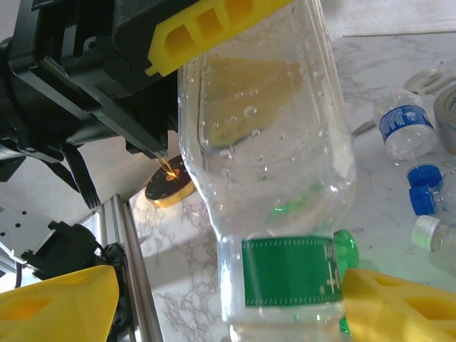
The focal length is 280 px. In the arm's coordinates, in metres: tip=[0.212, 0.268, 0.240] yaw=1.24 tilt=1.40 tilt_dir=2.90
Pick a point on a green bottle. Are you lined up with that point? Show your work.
Green bottle: at (347, 253)
Going straight down, the gripper lands at: (229, 281)
Offset right in the picture ~ 0.037 m
Offset up in the picture ~ 0.123 m
Picture right, in the arm's axes = (cos(yaw), sin(yaw)) = (cos(1.24), sin(1.24)) = (0.325, 0.946)
Picture up, in the arm's axes = (-sin(yaw), cos(yaw)) = (-0.946, 0.325)
Move = offset right * picture right + offset up * picture up = 0.037 * (0.325, 0.946) + 0.123 * (-0.946, 0.325) = (-0.104, 0.075) m
New position = tip + move = (0.212, 0.268) + (-0.104, 0.075) = (0.108, 0.343) m
Distance to move = sqrt((-0.104)**2 + 0.075**2) = 0.128 m
Lined up (within 0.02 m)? 0.128 >= 0.02, so no
